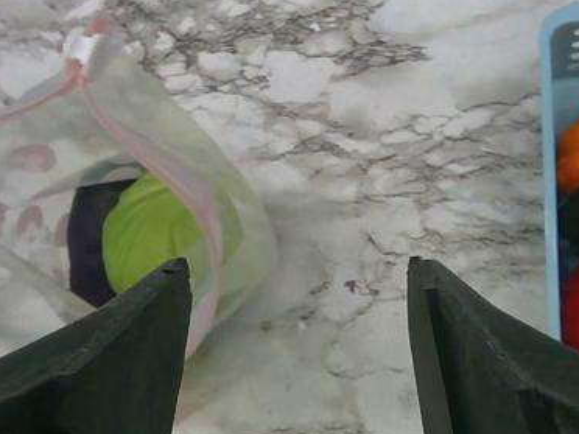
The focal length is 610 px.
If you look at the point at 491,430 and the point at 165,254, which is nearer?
the point at 491,430

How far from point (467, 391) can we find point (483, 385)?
1.0cm

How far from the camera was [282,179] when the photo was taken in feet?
1.494

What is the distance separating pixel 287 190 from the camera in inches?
17.83

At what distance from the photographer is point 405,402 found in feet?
1.333

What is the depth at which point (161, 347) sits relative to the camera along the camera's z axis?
0.123 m

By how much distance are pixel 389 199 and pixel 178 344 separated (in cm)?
30.7

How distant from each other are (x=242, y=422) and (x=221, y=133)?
216 mm

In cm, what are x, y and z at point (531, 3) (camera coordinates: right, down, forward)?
(16.7, -14.8, 40.7)

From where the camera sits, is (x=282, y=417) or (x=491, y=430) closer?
(x=491, y=430)

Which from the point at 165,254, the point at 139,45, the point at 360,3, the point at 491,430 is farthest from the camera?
the point at 139,45

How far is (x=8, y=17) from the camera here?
569 millimetres

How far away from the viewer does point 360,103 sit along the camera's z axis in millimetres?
441

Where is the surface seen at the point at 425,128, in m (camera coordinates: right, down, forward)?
(0.096, -0.062, 0.422)

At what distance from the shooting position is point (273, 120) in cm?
46.4

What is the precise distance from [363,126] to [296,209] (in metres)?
0.077

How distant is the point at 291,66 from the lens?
464mm

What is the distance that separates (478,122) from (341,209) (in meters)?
0.113

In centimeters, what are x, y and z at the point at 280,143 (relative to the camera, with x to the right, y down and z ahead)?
(-0.6, -5.5, 45.9)

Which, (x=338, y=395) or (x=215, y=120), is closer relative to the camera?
(x=338, y=395)

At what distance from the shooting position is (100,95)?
0.200 m

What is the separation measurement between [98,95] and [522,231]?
0.960 feet

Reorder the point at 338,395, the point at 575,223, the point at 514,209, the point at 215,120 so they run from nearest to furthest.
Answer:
1. the point at 575,223
2. the point at 514,209
3. the point at 338,395
4. the point at 215,120
